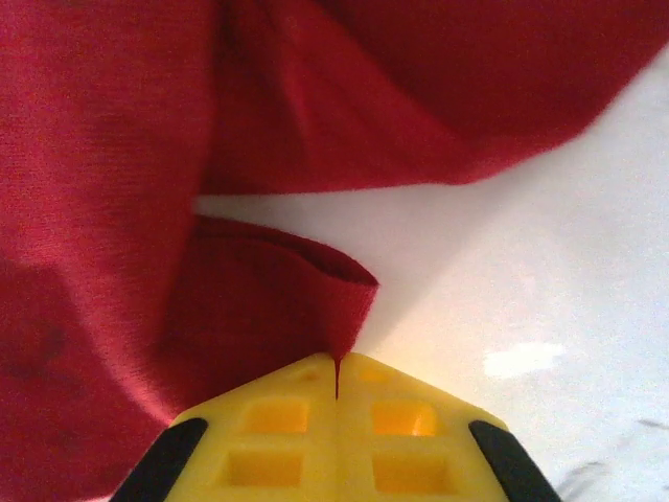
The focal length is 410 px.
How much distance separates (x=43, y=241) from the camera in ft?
0.273

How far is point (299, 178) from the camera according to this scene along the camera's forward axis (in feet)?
0.282

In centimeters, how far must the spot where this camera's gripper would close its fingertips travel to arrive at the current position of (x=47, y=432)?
7.1

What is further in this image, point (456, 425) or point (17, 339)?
point (17, 339)

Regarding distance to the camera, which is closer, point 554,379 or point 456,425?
point 456,425

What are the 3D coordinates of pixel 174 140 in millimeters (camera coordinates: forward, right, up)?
(77, -30, 20)

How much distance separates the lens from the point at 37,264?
0.088 metres

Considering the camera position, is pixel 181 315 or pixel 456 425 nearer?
pixel 456 425

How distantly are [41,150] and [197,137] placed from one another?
1.08 inches

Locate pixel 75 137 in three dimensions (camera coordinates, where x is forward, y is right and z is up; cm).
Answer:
(7.2, -4.5, 2.0)

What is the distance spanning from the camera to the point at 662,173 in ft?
0.272

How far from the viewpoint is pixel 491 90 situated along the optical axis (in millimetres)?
82

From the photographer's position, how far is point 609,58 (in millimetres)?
79

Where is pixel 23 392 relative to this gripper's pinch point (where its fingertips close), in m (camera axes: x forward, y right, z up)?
(0.000, -0.074, -0.004)

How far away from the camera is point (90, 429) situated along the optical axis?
0.098 meters

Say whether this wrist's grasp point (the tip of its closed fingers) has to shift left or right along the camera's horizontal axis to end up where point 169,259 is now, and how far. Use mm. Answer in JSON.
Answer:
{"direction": "left", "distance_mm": 35}

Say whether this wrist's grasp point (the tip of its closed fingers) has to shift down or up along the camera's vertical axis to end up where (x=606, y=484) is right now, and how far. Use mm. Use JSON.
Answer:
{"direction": "down", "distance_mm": 25}

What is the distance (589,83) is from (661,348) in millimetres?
59

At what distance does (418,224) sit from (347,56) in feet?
0.120

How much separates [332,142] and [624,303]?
0.071 metres

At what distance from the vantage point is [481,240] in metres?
0.088

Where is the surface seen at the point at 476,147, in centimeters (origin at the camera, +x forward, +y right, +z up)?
(8.2, 2.9, 2.0)

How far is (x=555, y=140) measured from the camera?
3.21 inches

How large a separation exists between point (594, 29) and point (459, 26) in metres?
0.026
